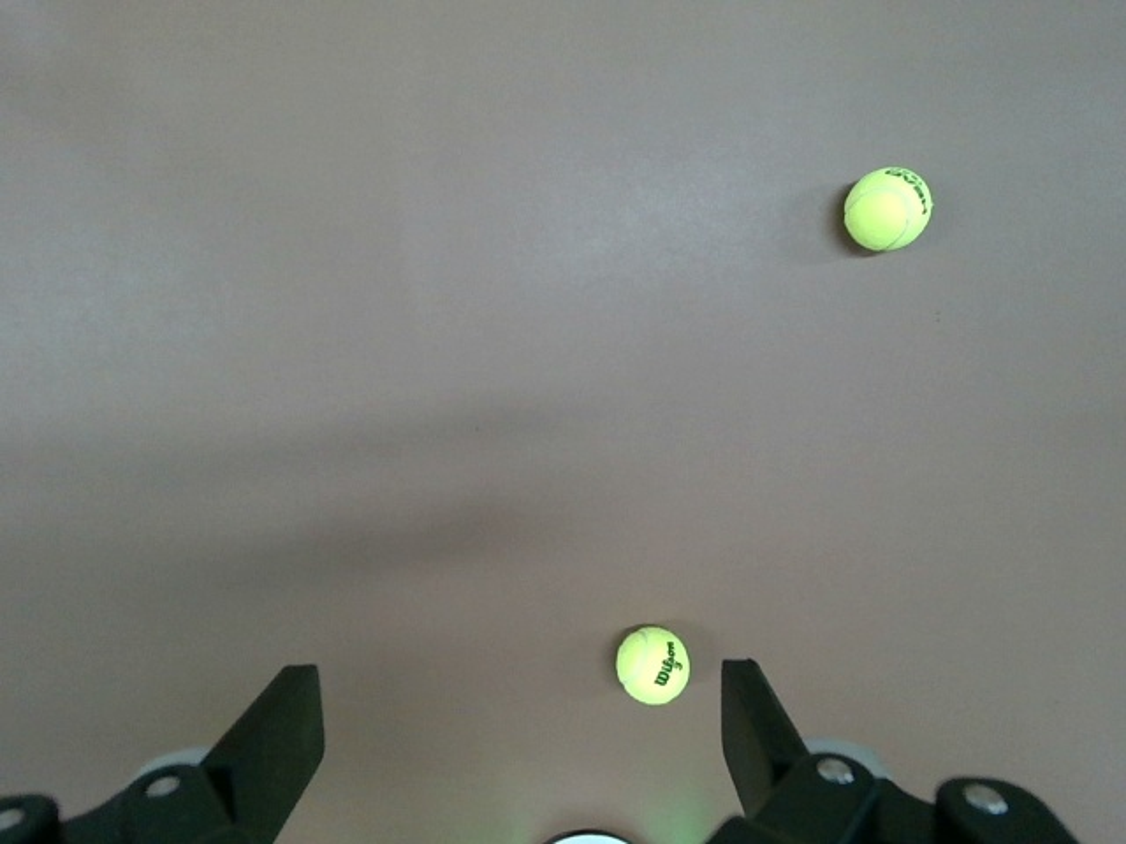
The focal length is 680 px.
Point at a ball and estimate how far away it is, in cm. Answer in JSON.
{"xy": [889, 206], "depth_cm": 54.7}
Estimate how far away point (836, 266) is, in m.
0.61
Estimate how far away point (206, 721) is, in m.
0.68
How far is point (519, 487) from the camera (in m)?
0.64
